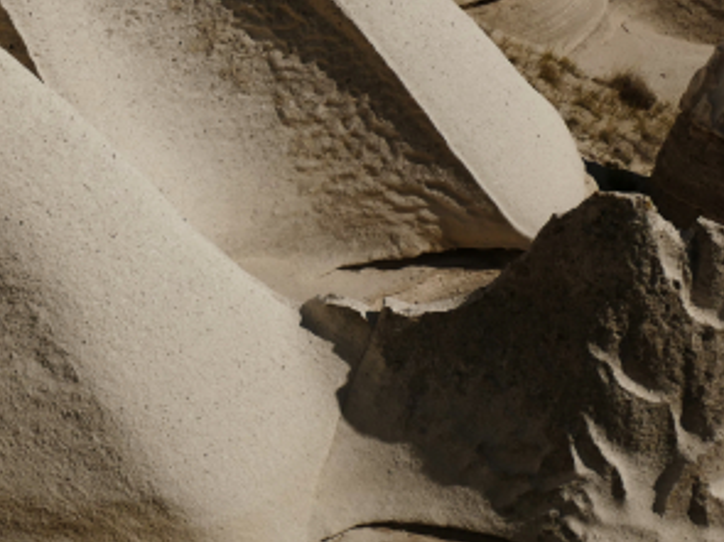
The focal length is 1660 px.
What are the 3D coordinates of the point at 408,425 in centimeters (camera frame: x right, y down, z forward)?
(12, 41, 446)

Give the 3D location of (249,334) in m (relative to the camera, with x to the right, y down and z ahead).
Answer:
(-0.30, 0.17, 4.35)

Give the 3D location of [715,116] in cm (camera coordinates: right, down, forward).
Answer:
(136, -60, 668)

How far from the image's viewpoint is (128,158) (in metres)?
4.83

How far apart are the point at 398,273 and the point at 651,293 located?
1292mm

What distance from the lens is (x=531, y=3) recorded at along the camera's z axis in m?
8.25

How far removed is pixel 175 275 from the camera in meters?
4.23

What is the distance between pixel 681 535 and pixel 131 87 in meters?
2.08

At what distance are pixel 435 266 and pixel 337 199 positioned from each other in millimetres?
404

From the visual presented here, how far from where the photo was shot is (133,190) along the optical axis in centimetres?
429

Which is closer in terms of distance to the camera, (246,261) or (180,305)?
(180,305)

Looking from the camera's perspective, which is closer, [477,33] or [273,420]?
[273,420]

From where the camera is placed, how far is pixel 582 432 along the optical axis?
436cm

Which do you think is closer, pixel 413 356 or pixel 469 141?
pixel 413 356

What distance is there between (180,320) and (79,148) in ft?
1.70

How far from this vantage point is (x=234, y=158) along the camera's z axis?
17.1 ft

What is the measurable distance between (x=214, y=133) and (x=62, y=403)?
144 cm

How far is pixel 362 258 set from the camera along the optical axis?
538cm

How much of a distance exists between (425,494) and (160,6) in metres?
1.76

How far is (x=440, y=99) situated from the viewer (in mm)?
5286

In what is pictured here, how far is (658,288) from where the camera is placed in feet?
14.0
